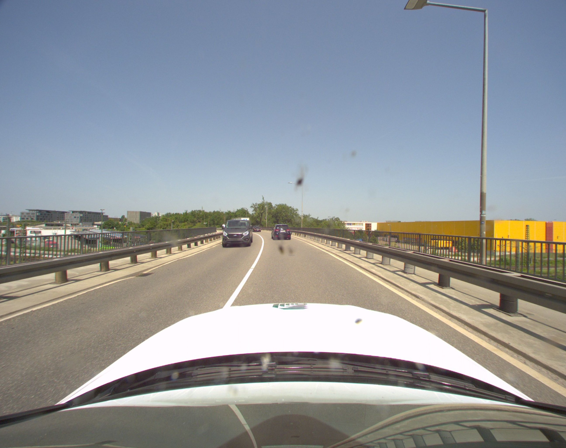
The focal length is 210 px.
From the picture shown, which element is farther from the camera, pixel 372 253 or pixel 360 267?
pixel 372 253

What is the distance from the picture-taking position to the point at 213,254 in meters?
11.5

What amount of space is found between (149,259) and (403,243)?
1198 centimetres

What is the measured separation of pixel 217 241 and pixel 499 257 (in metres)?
18.3

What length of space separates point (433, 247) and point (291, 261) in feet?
19.1

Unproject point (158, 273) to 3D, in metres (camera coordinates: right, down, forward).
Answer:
(-4.23, 1.67, 7.00)

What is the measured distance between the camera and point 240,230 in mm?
15574

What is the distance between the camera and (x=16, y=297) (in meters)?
4.41

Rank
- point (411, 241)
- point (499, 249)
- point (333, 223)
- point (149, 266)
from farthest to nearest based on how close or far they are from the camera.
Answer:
point (333, 223) → point (411, 241) → point (149, 266) → point (499, 249)

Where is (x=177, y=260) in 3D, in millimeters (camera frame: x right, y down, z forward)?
(-4844, 1657, 9399)

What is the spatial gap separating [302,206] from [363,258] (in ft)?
94.3

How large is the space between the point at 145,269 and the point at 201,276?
101 inches

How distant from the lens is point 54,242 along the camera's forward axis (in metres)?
7.81

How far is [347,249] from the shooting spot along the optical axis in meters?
11.3

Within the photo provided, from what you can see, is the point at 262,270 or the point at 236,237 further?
the point at 236,237

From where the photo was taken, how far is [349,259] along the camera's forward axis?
28.5 feet

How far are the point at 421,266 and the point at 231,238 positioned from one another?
498 inches

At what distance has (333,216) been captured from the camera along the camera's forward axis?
248ft

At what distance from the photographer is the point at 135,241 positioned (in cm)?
1243

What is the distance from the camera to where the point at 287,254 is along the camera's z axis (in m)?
10.8

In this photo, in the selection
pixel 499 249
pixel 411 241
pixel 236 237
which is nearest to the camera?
pixel 499 249

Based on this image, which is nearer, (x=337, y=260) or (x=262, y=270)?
(x=262, y=270)

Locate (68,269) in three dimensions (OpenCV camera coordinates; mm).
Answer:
(-5487, 1164, 5310)
